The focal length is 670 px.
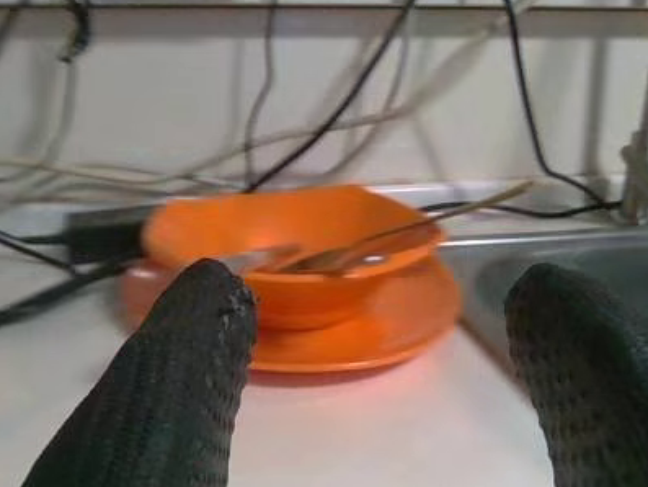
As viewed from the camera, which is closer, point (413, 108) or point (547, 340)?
point (547, 340)

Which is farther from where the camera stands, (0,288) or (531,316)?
(0,288)

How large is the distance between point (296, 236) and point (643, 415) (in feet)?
1.45

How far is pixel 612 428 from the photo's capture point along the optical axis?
7.0 centimetres

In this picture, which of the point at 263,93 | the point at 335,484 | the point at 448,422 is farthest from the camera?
the point at 263,93

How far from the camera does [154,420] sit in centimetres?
6.5

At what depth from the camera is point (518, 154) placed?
0.67 m

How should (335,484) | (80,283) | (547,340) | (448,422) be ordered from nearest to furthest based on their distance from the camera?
(547,340)
(335,484)
(448,422)
(80,283)

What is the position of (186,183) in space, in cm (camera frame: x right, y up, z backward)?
(-12.4, 5.3, -59.2)

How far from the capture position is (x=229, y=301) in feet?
0.30

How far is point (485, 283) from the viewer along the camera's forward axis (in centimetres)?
52.8

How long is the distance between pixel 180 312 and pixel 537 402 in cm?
5.3

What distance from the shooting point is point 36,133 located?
1.890 ft

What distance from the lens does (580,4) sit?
0.60 meters

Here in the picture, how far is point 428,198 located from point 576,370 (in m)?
0.58

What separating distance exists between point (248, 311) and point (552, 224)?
1.927ft

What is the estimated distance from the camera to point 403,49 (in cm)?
61.1

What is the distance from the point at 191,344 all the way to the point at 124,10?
1.810ft

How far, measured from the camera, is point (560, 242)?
1.935 feet

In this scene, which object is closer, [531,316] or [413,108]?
[531,316]

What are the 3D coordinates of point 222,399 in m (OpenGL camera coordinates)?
(-0.012, -0.019, -0.078)

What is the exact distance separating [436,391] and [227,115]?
34.9 cm

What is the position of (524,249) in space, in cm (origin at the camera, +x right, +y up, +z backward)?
(17.6, -0.5, -57.5)
